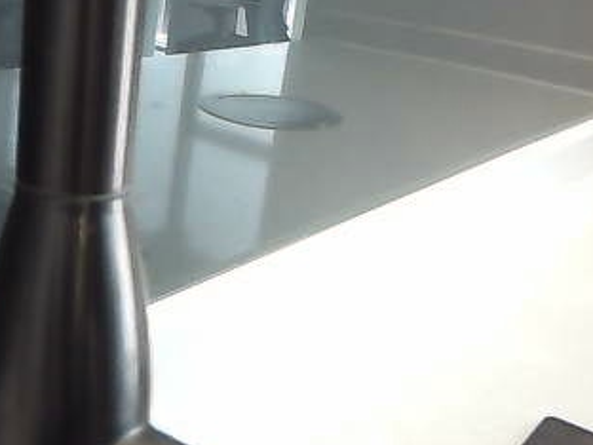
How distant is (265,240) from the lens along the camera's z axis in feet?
1.366

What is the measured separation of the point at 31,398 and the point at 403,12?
35.8cm

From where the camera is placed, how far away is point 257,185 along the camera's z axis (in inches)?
15.79

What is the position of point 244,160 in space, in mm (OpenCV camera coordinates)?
(-23, -28, 387)

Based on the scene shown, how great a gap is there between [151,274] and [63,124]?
7.21 inches

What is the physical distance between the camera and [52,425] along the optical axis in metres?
0.180

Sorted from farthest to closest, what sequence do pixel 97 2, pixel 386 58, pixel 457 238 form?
pixel 457 238 > pixel 386 58 > pixel 97 2

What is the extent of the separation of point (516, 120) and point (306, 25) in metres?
0.320

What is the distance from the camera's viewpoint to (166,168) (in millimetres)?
341

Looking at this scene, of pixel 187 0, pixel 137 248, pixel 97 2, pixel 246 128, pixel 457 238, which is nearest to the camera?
pixel 97 2

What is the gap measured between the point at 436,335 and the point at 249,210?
0.427ft

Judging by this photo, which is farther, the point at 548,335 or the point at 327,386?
the point at 548,335

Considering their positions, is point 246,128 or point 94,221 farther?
point 246,128

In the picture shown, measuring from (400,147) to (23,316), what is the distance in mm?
372

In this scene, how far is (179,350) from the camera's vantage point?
350mm

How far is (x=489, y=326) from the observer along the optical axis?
1.587ft

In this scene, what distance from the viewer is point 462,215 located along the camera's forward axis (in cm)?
58.3

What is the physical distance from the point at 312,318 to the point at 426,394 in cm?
6.9

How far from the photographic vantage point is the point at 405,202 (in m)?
0.515

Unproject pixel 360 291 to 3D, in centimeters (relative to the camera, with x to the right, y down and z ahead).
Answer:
(3.4, 3.8, 48.1)

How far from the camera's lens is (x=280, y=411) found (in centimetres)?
37.1

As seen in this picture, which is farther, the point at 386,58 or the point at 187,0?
the point at 386,58

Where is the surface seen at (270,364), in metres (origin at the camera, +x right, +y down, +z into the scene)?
(-0.012, 0.066, 0.408)
